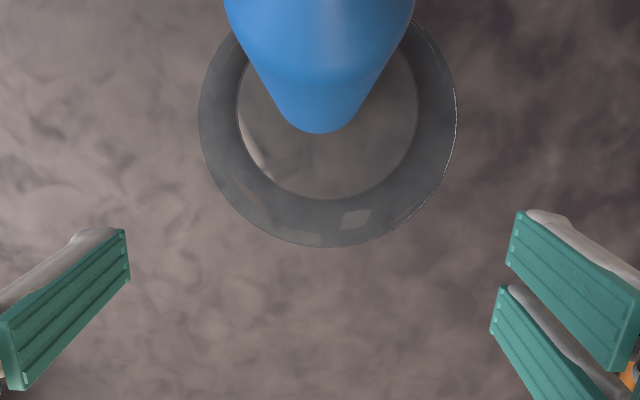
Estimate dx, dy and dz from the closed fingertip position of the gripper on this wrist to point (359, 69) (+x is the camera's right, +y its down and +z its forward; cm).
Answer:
(1.4, -6.2, -0.1)

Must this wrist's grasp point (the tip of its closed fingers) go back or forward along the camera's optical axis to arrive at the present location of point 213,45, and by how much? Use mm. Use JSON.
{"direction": "forward", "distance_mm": 160}

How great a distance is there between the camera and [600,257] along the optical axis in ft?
0.299

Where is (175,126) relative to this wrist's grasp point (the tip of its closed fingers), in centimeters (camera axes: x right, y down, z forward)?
(-11.1, -7.7, 18.0)

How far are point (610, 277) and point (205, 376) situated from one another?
387mm

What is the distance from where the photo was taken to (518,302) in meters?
0.121

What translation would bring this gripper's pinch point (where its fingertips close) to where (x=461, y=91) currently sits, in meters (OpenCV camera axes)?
(0.107, -0.101, 0.168)

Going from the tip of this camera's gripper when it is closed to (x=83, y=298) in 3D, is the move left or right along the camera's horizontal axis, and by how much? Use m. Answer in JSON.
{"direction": "left", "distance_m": 0.061}

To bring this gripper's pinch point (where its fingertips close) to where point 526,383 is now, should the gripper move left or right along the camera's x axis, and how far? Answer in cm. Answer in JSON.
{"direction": "right", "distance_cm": 5.9}

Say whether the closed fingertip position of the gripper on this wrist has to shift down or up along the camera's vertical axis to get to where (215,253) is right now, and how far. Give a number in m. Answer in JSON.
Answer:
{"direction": "down", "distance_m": 0.026}

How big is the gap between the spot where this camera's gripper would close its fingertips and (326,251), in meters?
0.216

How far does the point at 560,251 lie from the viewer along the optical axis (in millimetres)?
100

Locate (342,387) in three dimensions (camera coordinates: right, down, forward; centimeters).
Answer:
(2.2, 18.6, 39.5)

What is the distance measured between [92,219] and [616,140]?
42.7cm

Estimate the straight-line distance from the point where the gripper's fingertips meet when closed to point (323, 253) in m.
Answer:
0.217

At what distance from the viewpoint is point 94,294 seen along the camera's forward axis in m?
0.111

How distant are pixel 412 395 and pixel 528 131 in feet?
0.893

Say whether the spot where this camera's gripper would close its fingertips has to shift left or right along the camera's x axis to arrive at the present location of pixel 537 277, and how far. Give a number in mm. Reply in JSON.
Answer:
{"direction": "right", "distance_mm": 61}

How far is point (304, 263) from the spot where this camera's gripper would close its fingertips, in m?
0.222

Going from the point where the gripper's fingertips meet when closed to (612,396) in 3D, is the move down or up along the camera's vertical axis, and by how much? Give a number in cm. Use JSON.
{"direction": "down", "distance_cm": 2.4}
